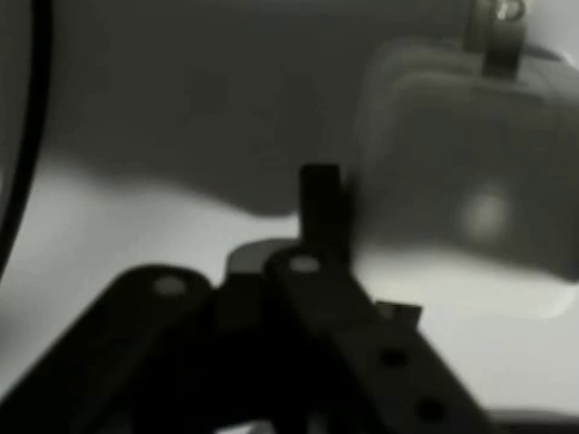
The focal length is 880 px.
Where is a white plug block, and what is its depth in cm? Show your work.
Pixel: (491, 150)
Edges: (471, 309), (501, 75)
Apparent size = sqrt((501 - 471)^2 + (309 - 75)^2) = 236 px
Real size: about 4.2 cm
Distance from the camera = focal length * real size / apparent size = 880 * 4.2 / 236 = 15.7 cm
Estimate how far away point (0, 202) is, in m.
0.176
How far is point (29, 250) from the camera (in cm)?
18.1
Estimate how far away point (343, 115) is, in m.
0.176
